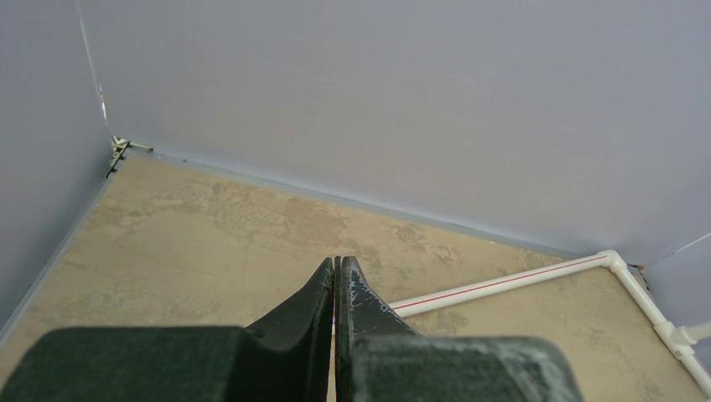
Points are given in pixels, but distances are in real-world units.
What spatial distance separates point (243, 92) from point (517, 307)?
0.588 m

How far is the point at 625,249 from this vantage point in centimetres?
79.7

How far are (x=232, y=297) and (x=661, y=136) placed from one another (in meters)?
0.683

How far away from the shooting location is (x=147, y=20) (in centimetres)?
43.7

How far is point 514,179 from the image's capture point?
0.632m

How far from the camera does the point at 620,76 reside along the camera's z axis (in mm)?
470

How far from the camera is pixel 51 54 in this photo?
407 mm

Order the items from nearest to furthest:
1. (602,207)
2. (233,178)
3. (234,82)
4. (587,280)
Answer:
(234,82), (233,178), (602,207), (587,280)

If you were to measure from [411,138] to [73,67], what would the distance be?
0.463 m

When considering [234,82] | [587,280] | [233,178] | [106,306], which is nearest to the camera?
[106,306]

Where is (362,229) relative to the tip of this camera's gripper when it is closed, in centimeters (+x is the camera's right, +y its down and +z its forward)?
(1.1, 2.0, 49.5)

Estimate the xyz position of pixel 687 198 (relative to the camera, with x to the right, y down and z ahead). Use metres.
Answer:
(0.605, -0.011, 0.658)

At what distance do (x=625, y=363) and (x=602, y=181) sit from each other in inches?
13.34

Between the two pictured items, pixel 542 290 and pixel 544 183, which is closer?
pixel 544 183

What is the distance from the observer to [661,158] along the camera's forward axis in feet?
1.913

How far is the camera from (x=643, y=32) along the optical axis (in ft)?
1.388

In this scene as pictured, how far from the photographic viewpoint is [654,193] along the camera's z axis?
650 millimetres

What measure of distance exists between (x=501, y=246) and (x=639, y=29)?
1.413 feet

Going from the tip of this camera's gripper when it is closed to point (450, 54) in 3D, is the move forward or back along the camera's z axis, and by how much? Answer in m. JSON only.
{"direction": "forward", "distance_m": 0.307}

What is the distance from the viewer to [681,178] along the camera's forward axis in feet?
2.024

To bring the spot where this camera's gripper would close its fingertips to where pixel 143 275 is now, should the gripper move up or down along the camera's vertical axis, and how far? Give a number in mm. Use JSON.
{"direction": "down", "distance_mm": 68}

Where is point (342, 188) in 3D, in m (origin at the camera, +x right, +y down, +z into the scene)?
(-0.033, -0.031, 0.663)

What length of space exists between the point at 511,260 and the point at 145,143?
706mm

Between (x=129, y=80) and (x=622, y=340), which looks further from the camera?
(x=622, y=340)

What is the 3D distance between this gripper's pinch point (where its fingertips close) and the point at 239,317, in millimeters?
390

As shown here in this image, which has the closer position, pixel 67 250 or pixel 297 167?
pixel 67 250

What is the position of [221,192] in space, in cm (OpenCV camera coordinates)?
(-22.9, -2.1, 59.3)
